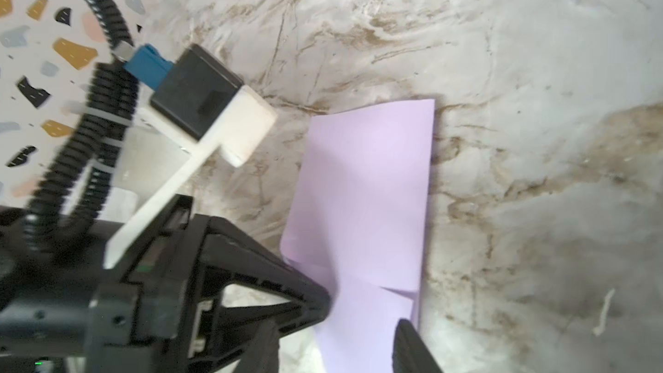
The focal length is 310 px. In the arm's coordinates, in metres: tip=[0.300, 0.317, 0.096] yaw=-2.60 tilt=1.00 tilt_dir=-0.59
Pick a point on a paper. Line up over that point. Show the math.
Paper: at (353, 236)
Spot straight below the gripper: (420, 322)
Offset right in the picture ≈ -0.036 m
Offset up in the picture ≈ 0.043 m
Picture right, in the arm's axes = (cos(yaw), sin(yaw)) = (cos(-2.60), sin(-2.60)) = (-0.857, -0.516)
Picture up, in the arm's axes = (-sin(yaw), cos(yaw)) = (0.516, -0.857)
Move = offset right × picture right + offset up × picture up = -0.036 × (-0.857, -0.516) + 0.043 × (0.516, -0.857) = (0.053, -0.018) m
Goal = tip + move = (0.300, 0.317) + (0.053, -0.018) = (0.353, 0.299) m
Distance to move = √(0.053² + (-0.018)²) = 0.056 m
Lined up to begin with (within 0.02 m)? 0.056 ≥ 0.02, so no
